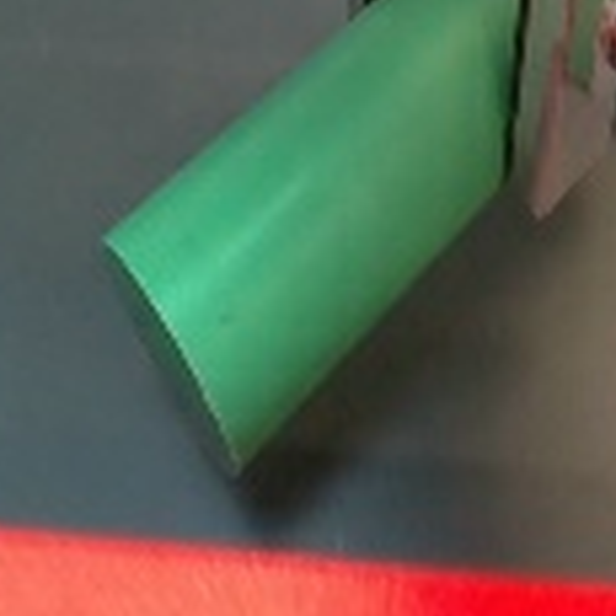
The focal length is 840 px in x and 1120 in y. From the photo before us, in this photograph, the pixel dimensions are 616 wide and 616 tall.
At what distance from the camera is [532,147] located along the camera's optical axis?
12.3 centimetres

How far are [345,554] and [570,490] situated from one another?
40mm

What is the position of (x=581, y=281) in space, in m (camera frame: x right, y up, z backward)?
(0.054, 0.004, -0.162)

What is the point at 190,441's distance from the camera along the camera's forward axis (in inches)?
6.14

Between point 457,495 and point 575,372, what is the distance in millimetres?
29

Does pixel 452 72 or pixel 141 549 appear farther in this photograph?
pixel 452 72

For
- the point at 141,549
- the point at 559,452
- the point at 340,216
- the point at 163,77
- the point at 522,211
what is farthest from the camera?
the point at 163,77

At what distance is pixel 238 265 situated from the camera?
0.116 meters

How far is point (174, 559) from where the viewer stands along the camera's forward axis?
95 millimetres

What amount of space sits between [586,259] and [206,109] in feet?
0.286

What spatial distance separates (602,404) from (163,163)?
9.9cm

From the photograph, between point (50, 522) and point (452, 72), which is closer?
point (452, 72)

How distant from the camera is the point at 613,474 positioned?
145 mm

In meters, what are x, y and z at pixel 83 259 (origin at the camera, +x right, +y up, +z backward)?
(-0.045, 0.008, -0.177)

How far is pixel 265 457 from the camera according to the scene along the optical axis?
0.154 metres

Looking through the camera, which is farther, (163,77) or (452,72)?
(163,77)

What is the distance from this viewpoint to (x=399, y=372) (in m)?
0.158

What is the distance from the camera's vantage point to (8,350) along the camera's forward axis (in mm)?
170

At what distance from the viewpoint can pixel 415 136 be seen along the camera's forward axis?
0.125 metres

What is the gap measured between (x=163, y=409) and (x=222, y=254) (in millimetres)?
52

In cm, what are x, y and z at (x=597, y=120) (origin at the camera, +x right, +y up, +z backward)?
(4.5, 2.2, -12.6)

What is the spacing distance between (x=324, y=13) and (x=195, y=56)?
3.1 centimetres

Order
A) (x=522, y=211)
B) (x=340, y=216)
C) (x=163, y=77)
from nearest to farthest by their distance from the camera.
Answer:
1. (x=340, y=216)
2. (x=522, y=211)
3. (x=163, y=77)
